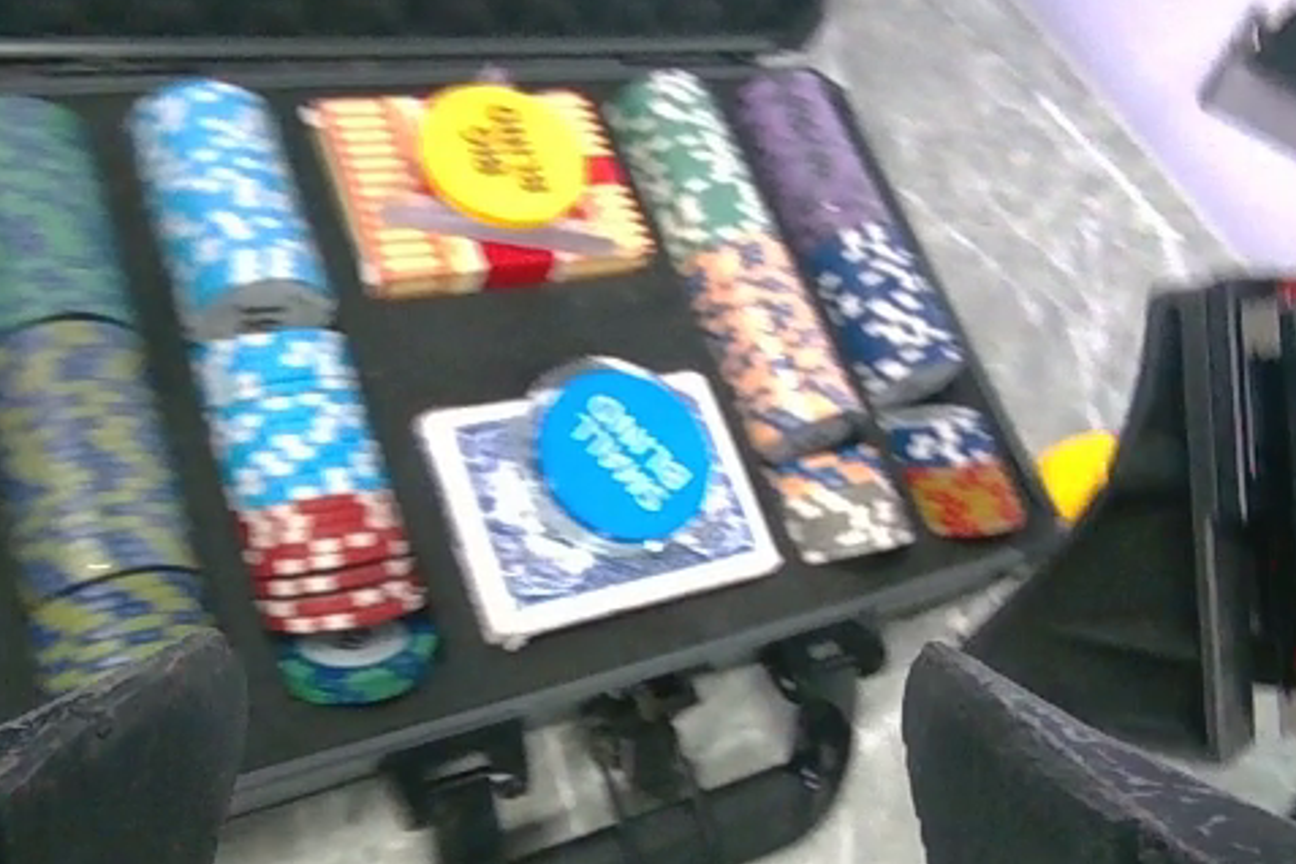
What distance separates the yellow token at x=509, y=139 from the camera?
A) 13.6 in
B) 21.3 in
A
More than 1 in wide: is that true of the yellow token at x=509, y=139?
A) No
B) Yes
B
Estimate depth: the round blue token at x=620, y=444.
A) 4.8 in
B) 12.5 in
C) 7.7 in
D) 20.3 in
B
